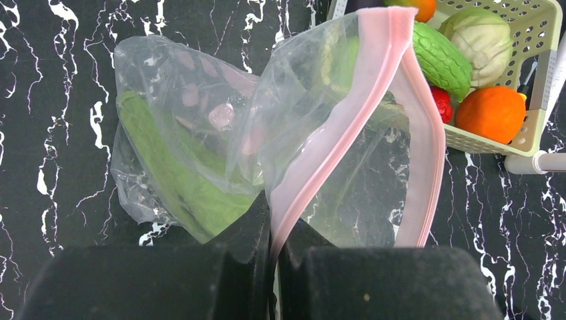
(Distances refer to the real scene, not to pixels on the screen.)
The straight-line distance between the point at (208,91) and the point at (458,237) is 403mm.
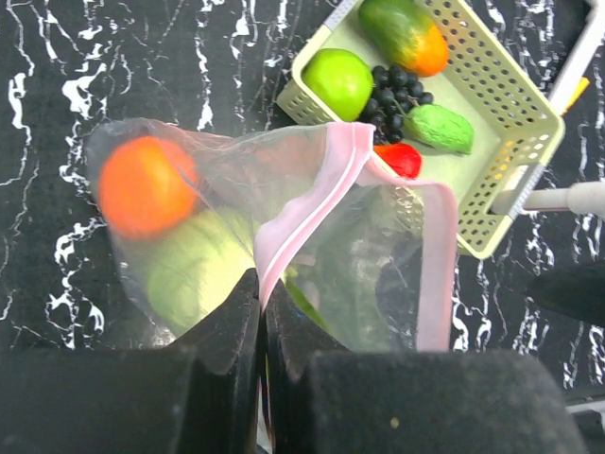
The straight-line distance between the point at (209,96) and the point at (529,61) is 469mm.
